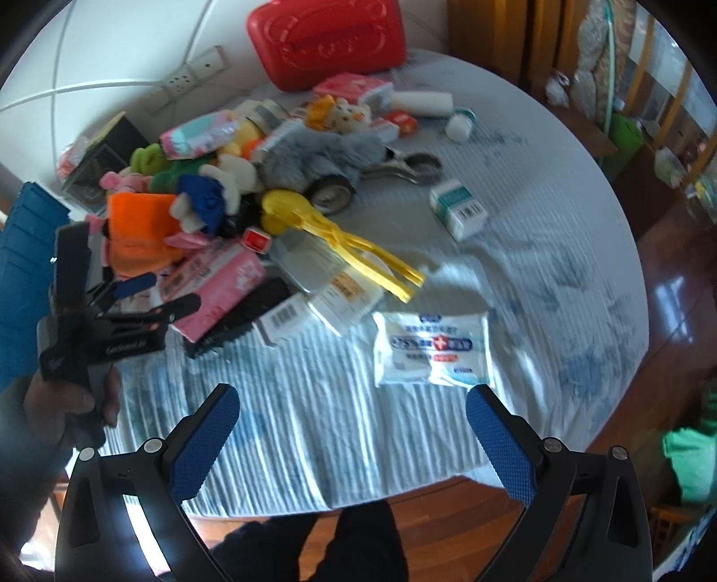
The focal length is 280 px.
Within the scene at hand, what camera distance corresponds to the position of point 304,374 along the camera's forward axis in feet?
0.878

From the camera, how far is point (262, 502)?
0.802 ft

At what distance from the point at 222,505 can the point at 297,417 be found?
17.9 cm

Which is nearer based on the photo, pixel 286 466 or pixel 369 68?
pixel 286 466

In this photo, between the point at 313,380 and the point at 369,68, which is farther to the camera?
the point at 369,68

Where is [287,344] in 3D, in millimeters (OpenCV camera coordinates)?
(-70, 45, 280)

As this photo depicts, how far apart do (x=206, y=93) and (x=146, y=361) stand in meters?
0.664

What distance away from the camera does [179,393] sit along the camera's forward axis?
0.929 ft

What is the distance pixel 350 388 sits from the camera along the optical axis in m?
0.249

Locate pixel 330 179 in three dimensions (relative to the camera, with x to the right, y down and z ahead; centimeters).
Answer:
(-2.4, -12.7, 26.5)

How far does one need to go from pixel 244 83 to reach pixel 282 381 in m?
0.727

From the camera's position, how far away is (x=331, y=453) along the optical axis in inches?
9.24

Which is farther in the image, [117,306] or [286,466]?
[117,306]

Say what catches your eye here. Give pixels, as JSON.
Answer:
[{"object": "round table", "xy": [559, 268]}]

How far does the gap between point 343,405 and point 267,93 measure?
668mm

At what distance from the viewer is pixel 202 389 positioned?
28.2 cm

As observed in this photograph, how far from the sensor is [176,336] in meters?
0.311

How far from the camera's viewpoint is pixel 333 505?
21.2cm
